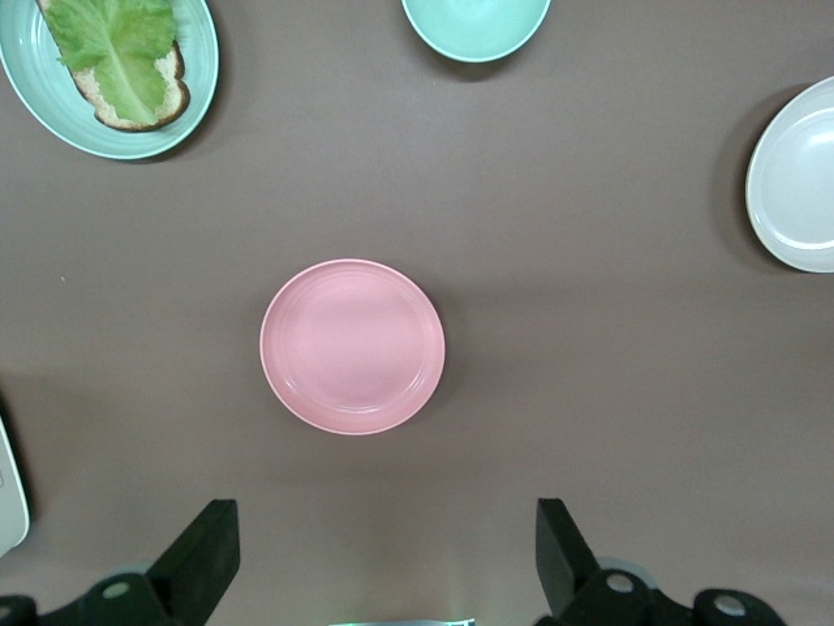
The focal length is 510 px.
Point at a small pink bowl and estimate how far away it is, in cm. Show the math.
Location: (352, 333)
Edges: (261, 347), (443, 347)
Apparent size = 443 - 261 = 182 px
Actual size ~ 19.4 cm
Distance from the camera = focal length * actual size / apparent size = 510 * 19.4 / 182 = 54.4 cm
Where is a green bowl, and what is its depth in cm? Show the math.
Location: (471, 31)
Edges: (417, 31), (534, 31)
Apparent size = 534 - 417 = 117 px
Actual size ~ 10.4 cm
Distance from the camera = focal length * actual size / apparent size = 510 * 10.4 / 117 = 45.3 cm
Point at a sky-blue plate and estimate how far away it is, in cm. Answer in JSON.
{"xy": [42, 81], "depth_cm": 47.9}
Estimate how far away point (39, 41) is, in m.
0.47
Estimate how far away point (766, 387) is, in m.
0.58
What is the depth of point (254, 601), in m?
0.65
